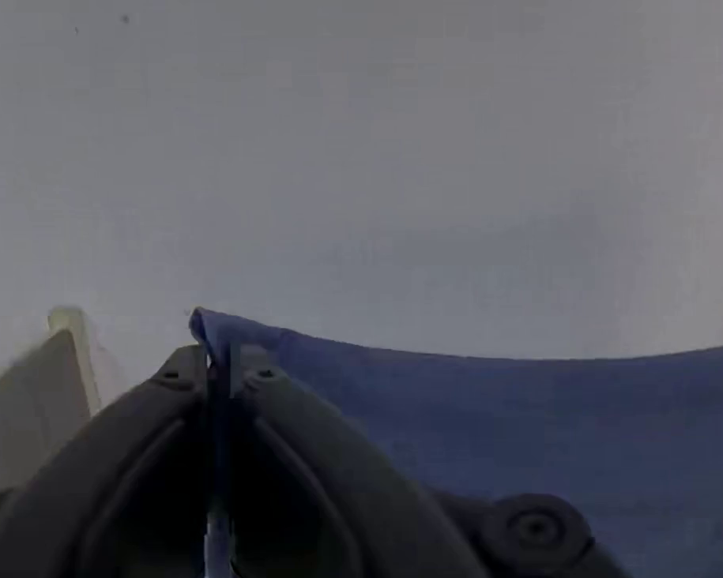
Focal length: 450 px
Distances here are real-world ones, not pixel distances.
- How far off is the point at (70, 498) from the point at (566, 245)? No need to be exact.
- Roughly 79 cm
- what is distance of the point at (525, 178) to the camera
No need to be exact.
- Roughly 69 cm
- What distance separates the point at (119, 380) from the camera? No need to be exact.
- Roughly 84 cm
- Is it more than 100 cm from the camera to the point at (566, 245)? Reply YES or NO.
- NO
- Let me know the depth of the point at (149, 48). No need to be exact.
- Roughly 58 cm
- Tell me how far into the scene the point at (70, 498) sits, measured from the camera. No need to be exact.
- Roughly 6 cm
